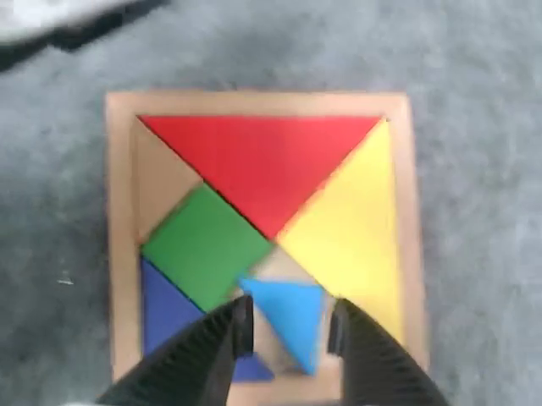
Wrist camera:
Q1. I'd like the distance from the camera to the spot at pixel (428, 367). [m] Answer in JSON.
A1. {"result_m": 0.166}

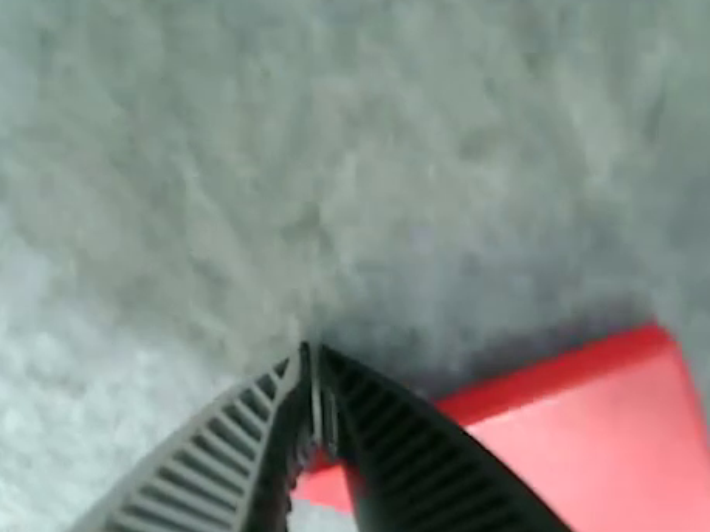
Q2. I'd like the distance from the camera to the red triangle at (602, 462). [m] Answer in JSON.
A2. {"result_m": 0.116}

